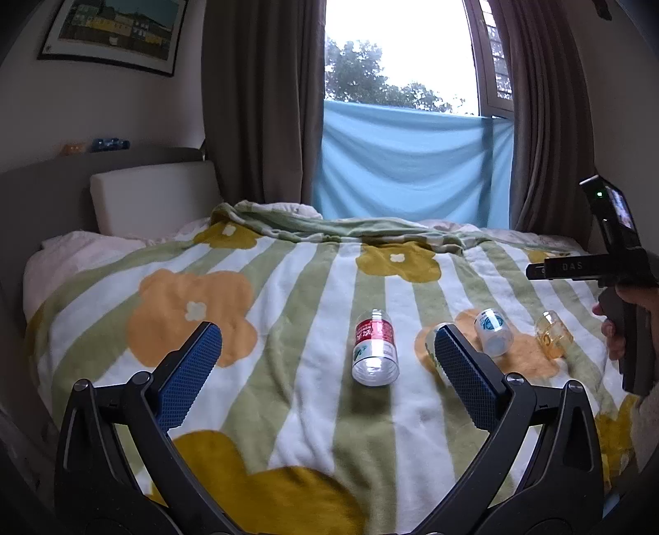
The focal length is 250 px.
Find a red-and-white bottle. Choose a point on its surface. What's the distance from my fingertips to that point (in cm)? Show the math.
Where the fingertips would meet: pixel (330, 318), depth ≈ 13.1 cm
Red-and-white bottle: pixel (374, 353), depth ≈ 30.9 cm
Forward = object depth - fingertip depth = 30.9 - 13.1 = 17.8 cm
Right of the fingertips ≈ 5.7 cm
Down from the fingertips ≈ 9.8 cm
Distance = √(forward² + right² + down²) = √(17.8² + 5.7² + 9.8²) = 21.1 cm
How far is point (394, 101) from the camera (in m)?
1.10
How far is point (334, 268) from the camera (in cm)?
64.0
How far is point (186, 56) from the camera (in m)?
0.84
